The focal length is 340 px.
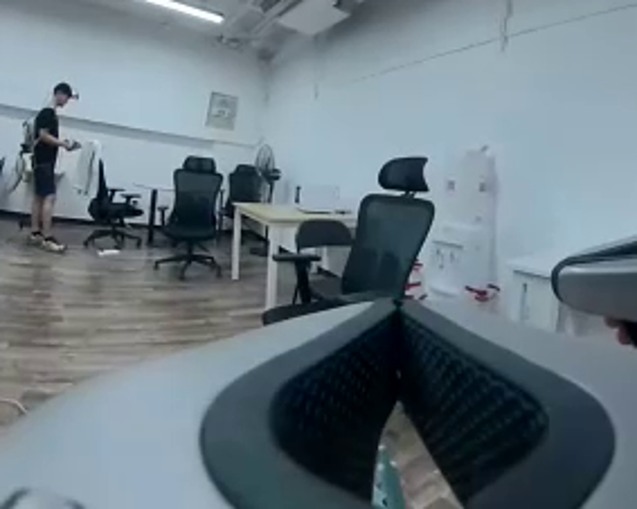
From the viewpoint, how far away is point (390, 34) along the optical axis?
2.623 m

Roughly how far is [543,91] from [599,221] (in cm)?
84.5

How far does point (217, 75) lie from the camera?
4750 mm

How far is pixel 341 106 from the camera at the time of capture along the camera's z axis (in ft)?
10.903

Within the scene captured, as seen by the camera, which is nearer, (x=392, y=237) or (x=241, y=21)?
(x=392, y=237)

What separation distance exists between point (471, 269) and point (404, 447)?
105.3 cm

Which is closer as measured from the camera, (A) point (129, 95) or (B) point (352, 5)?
(B) point (352, 5)

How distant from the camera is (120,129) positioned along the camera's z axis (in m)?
4.393

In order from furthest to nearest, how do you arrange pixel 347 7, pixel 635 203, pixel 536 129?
pixel 347 7 > pixel 536 129 > pixel 635 203

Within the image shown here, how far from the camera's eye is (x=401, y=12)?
2475mm

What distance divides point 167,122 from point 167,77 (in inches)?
26.01

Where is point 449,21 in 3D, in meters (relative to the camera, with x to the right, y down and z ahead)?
(0.974, -1.766, 2.046)

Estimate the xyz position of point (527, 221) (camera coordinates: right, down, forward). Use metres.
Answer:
(1.227, -0.135, 1.784)

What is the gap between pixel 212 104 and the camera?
4.865 m

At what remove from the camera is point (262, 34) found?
4.189 m

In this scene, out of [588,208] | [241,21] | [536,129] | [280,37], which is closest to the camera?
[588,208]

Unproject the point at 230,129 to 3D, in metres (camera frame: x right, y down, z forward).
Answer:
(-1.435, -1.880, 5.108)

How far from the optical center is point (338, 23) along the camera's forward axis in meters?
3.347

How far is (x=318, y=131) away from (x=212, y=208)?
1.439 meters

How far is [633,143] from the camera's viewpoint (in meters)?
1.187

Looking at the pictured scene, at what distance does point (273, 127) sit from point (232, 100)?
882 millimetres

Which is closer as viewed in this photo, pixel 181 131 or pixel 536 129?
pixel 536 129

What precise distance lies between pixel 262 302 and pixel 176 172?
1.685m
